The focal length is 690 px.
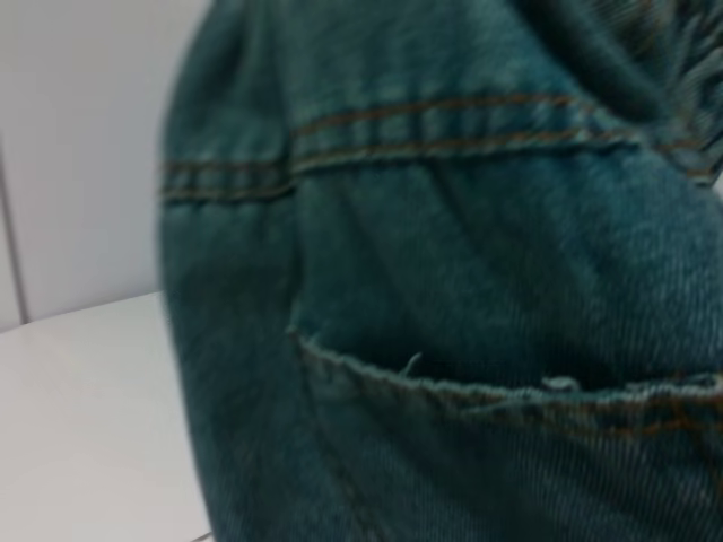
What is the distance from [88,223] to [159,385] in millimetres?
373

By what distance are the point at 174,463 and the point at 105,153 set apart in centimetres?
54.9

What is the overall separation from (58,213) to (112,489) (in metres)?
0.52

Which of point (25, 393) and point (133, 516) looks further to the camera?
point (25, 393)

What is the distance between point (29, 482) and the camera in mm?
454

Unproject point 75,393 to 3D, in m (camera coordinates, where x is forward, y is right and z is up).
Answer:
(0.607, -0.244, -0.104)

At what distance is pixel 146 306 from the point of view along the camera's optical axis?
0.89 metres

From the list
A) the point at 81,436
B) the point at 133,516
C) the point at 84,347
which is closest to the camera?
the point at 133,516

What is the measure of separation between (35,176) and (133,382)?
1.159 ft

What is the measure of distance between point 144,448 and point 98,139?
1.706 feet

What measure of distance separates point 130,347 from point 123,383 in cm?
11.1

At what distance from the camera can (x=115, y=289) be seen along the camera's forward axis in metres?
0.94

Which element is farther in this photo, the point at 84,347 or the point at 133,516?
the point at 84,347

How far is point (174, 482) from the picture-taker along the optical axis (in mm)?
435

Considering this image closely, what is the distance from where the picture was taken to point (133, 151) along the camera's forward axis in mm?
916

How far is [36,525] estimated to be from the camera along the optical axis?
1.317 feet

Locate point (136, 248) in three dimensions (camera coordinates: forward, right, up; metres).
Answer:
(0.952, -0.300, 0.035)

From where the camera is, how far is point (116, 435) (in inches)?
20.22

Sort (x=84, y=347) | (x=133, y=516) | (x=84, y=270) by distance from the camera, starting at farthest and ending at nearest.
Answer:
(x=84, y=270) → (x=84, y=347) → (x=133, y=516)

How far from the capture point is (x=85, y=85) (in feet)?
2.79

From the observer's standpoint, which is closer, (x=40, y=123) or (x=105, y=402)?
(x=105, y=402)

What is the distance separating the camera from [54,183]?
85.0 cm

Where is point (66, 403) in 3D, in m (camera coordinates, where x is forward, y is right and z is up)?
(0.584, -0.242, -0.109)
